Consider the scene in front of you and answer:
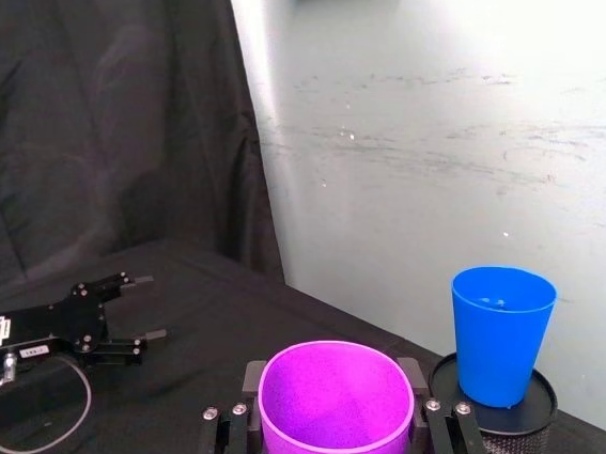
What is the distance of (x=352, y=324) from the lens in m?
0.555

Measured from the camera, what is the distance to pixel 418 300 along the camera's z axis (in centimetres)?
86.2

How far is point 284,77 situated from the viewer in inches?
37.10

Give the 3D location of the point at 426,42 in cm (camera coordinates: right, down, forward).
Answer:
(20.1, -29.9, 68.7)

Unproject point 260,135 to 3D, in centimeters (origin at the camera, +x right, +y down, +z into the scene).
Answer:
(-10.8, -23.1, 106.8)

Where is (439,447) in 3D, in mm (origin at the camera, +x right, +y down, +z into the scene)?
(41, 66, 124)

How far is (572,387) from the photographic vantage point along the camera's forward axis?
683mm

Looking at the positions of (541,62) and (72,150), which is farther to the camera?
(72,150)

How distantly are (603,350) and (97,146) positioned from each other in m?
0.924

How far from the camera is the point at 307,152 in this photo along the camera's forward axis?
37.97 inches

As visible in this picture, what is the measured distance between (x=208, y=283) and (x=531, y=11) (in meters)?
0.615

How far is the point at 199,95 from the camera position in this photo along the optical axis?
34.49 inches

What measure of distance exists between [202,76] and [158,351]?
0.586 meters

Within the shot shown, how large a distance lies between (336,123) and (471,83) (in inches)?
11.58

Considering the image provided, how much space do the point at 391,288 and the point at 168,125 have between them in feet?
1.883

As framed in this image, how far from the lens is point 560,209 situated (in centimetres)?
61.5

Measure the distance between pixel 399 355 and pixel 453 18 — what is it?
507mm

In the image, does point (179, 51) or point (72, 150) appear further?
point (179, 51)

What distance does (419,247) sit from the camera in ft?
2.687

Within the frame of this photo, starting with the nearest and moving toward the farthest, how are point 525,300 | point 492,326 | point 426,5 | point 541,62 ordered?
1. point 492,326
2. point 525,300
3. point 541,62
4. point 426,5

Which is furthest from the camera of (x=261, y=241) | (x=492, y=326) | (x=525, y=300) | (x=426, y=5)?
(x=261, y=241)

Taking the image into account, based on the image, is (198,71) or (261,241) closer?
(198,71)

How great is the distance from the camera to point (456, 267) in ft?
2.531
